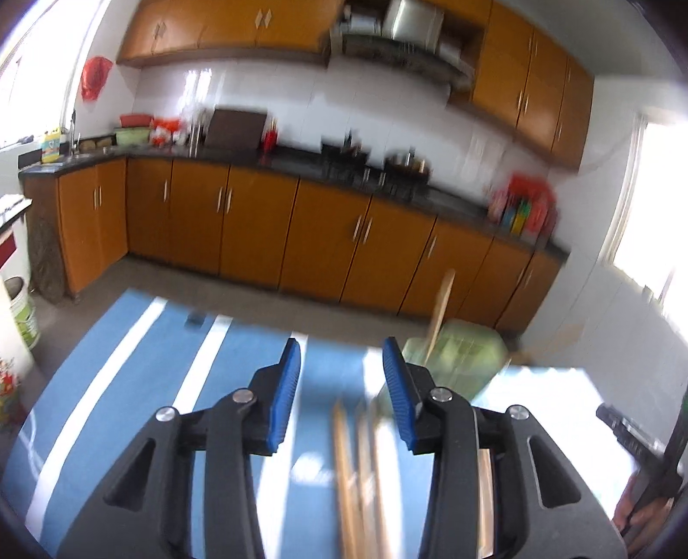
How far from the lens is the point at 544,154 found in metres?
1.467

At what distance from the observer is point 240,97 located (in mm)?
1488

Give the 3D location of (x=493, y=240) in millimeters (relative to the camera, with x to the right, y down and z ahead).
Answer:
(916, -240, 1437)

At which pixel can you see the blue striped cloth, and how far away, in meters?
(139, 366), 0.284 meters

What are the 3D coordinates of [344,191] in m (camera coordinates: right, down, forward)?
(0.005, -0.450, 1.304)

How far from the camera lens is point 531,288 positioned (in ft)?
5.246

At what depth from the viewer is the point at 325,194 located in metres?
1.310

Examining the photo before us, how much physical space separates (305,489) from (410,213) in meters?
1.341

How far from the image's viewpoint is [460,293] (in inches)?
63.78

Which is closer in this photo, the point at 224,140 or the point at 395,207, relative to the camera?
the point at 395,207

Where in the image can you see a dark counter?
[299,163]

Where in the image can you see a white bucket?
[22, 310]

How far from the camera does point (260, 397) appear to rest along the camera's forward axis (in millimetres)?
78

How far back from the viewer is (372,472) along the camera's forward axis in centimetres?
26.6

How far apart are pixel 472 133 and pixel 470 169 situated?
0.961ft

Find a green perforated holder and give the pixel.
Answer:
[456, 358]

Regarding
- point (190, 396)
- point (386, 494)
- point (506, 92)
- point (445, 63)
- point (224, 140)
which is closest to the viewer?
point (386, 494)

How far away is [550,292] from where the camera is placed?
1.618 m

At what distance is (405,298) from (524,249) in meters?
0.885

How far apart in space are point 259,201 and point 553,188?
7.585ft

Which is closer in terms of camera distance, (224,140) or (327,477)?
(327,477)
